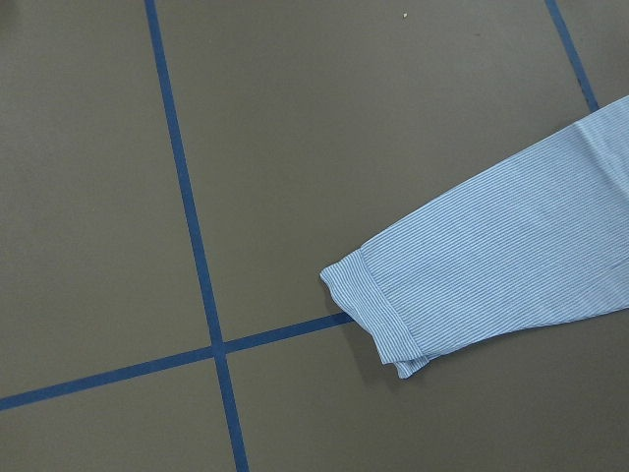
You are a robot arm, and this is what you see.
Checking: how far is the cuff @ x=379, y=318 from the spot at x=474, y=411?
approx. 0.112 m
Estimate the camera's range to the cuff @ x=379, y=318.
approx. 0.393 m
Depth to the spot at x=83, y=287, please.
approx. 0.409 m
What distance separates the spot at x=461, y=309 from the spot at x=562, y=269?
approx. 0.101 m
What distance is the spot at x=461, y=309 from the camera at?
approx. 0.402 m
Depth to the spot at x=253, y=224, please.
approx. 0.421 m
